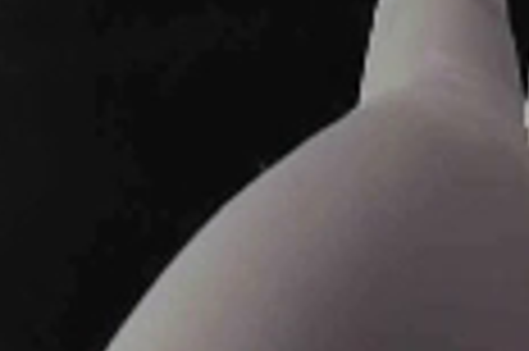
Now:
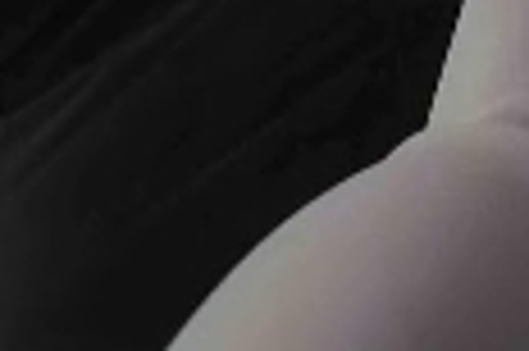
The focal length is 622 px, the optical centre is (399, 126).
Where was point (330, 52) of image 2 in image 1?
out of view
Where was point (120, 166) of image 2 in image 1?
out of view
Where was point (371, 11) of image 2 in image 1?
out of view
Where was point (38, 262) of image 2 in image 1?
out of view
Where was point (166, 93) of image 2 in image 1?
out of view
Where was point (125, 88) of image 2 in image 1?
out of view
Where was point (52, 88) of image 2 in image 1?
out of view
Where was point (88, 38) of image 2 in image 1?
out of view
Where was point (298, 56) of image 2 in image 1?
out of view
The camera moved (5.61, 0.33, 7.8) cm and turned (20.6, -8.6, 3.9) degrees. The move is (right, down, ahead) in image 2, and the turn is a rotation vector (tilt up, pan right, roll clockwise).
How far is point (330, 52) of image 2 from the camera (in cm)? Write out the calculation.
Same point in image 1: out of view, so can't triangulate
Depth by eye ≈ 81.5 cm
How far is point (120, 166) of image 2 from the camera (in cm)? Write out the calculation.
Same point in image 1: out of view, so can't triangulate
Depth by eye ≈ 97.7 cm
